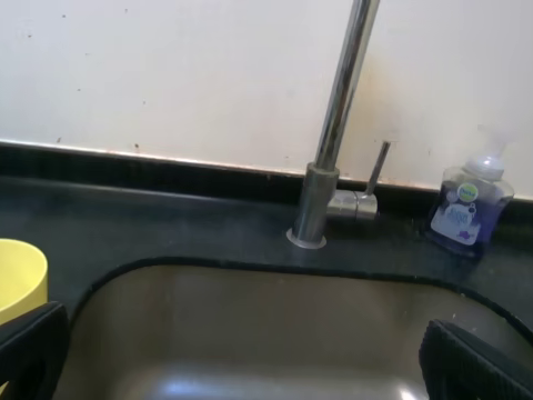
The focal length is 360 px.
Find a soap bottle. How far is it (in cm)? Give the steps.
Pixel: (474, 195)
Edge pixels: (446, 248), (495, 150)
Size in pixels = √((495 - 446)² + (248 - 150)²) = 110 px
Physical size ≈ 12.8 cm
Depth = focal length × physical size / size in pixels = 360 × 12.8 / 110 = 41.9 cm
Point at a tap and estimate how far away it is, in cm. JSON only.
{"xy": [319, 195], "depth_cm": 39.0}
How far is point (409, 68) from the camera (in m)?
0.444
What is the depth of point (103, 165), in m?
0.470
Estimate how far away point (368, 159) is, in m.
0.492
